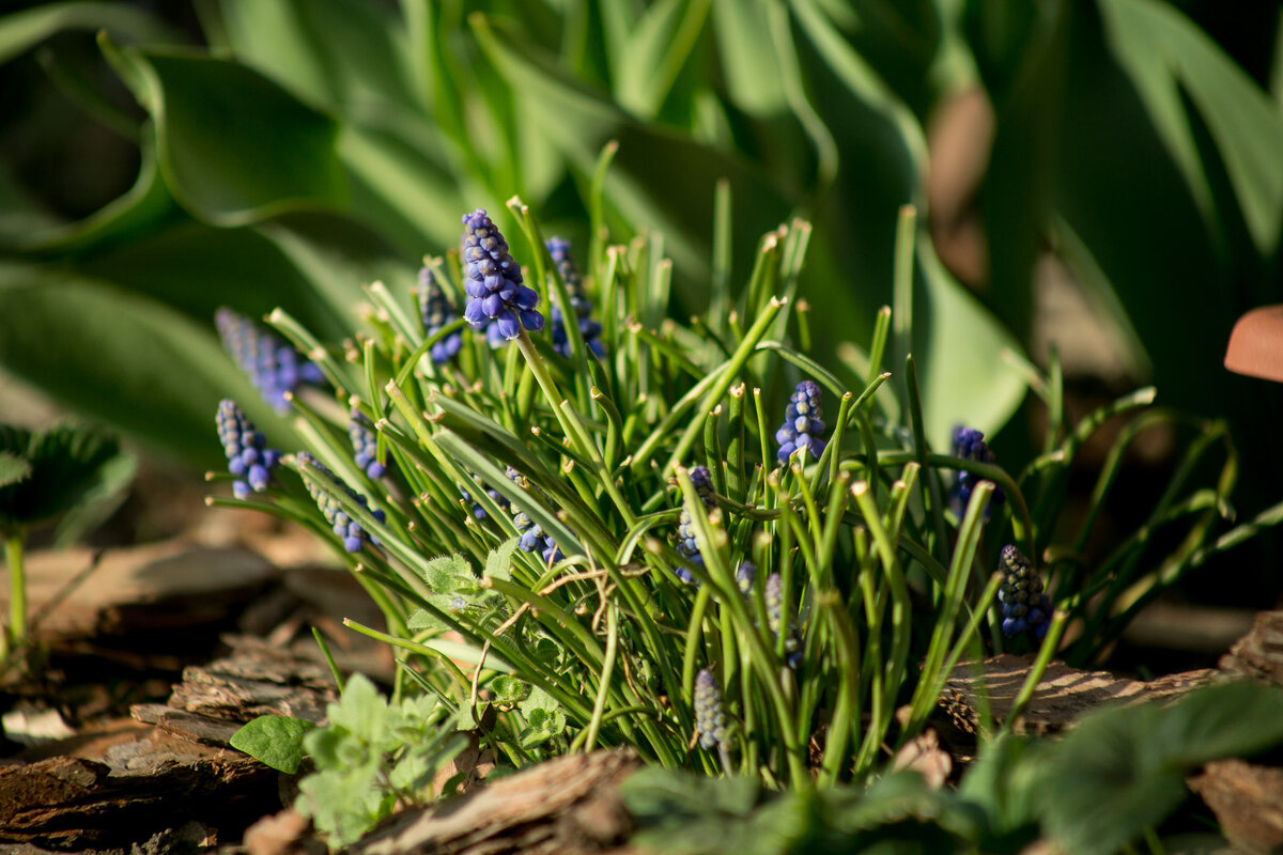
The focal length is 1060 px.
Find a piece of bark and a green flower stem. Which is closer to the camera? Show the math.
Piece of bark: at (1048, 695), depth ≈ 28.9 cm
Green flower stem: at (745, 630), depth ≈ 23.8 cm
Depths: 23.8 < 28.9
Closer to the camera: green flower stem
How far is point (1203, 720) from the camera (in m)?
0.215
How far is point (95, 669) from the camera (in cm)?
41.0
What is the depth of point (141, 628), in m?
0.409
